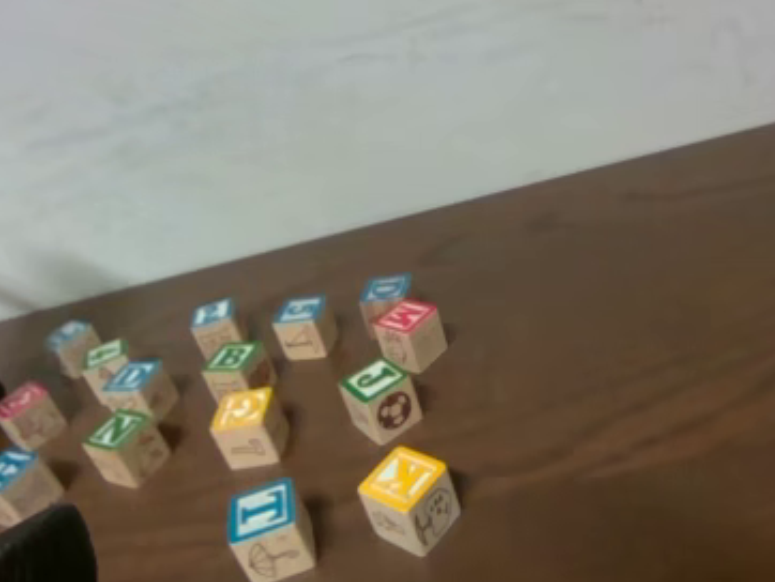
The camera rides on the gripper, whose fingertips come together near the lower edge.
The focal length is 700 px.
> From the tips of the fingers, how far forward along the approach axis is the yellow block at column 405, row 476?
17.2 centimeters
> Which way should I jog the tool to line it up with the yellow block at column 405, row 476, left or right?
left
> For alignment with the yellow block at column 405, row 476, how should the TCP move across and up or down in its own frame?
1.2 centimeters left, then 11.9 centimeters down
